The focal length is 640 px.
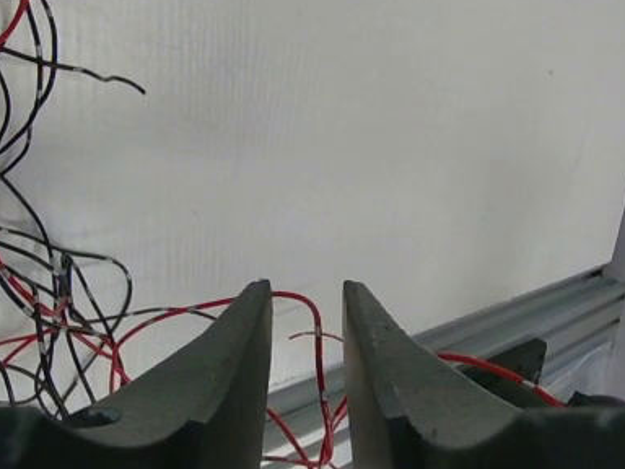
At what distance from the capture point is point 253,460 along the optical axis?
12.4 cm

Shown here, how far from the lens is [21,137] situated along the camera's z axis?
0.218 m

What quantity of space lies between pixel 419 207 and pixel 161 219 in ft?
0.563

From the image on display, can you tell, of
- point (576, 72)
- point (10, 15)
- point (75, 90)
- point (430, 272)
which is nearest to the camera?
point (10, 15)

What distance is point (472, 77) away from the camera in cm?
38.5

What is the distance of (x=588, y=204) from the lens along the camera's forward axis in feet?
1.915

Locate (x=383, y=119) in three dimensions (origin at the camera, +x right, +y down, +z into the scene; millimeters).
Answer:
(35, -61, 338)

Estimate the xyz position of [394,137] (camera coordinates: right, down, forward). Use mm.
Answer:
(43, -53, 348)

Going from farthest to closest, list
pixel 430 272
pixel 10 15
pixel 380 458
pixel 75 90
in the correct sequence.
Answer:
pixel 430 272
pixel 75 90
pixel 10 15
pixel 380 458

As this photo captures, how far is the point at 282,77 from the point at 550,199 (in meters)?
0.316

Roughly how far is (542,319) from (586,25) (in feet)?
0.852

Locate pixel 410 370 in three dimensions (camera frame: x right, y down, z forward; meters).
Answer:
(0.014, 0.019, 0.092)

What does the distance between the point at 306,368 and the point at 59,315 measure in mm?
152

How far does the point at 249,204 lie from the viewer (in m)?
0.295

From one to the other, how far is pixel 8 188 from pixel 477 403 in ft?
0.636

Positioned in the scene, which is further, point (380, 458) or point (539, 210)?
point (539, 210)

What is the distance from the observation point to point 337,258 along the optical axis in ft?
1.138

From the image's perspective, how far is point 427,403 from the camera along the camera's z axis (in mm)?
79

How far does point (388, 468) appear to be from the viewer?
76 millimetres

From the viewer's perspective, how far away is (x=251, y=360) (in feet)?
0.373

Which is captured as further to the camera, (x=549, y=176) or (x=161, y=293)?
(x=549, y=176)

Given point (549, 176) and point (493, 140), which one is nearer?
point (493, 140)

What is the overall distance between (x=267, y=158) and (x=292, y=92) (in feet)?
0.107
